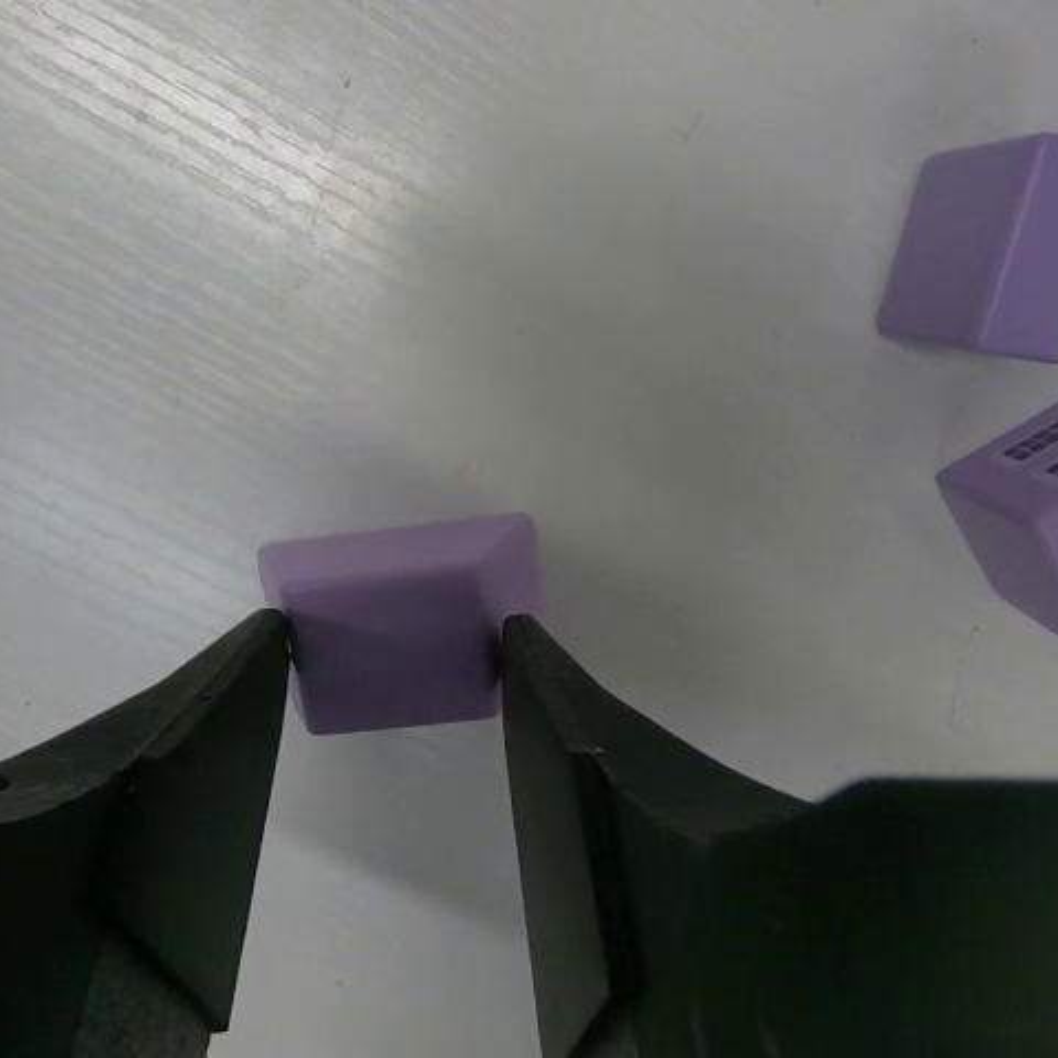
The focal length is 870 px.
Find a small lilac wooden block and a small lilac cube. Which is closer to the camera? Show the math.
Small lilac wooden block: pixel (397, 611), depth ≈ 15.0 cm
Small lilac cube: pixel (1001, 252), depth ≈ 12.0 cm
Comparison: 12.0 < 15.0
Answer: small lilac cube
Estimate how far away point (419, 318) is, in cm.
15.3
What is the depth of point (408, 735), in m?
0.177
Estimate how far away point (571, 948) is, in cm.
7.4
